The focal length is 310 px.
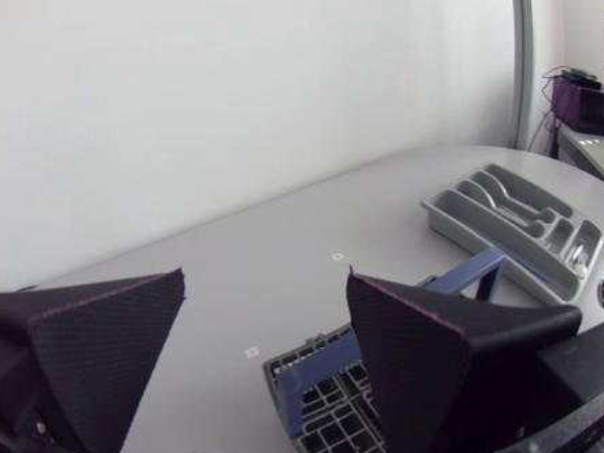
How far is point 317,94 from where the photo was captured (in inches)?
27.23

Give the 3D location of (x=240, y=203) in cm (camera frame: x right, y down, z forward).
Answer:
(-14.8, -5.4, 74.4)

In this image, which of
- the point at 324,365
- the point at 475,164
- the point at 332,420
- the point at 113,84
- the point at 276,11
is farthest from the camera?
the point at 475,164

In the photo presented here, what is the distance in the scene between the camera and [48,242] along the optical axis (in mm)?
549

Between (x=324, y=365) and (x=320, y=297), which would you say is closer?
(x=324, y=365)

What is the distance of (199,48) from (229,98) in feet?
0.415

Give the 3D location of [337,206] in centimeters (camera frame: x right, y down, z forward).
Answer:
(7.9, -4.4, 70.1)

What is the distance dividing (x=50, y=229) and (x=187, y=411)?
0.520 m

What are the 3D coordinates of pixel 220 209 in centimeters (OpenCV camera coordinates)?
(-19.5, -4.0, 72.5)

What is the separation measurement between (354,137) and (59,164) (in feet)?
2.376

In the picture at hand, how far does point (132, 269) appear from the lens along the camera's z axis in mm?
593

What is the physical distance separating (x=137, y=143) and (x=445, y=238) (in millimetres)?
645

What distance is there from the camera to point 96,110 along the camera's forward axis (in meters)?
0.483

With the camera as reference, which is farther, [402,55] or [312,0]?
[402,55]

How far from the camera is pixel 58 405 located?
0.041 metres

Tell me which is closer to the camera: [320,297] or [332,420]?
[332,420]

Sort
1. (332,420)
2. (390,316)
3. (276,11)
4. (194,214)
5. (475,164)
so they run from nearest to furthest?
(390,316), (332,420), (276,11), (194,214), (475,164)

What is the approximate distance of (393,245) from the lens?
570 millimetres

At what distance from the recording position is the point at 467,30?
0.802m

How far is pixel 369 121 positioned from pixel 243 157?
36.2 cm

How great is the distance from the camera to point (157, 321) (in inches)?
3.43

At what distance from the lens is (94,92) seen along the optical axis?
0.463 m
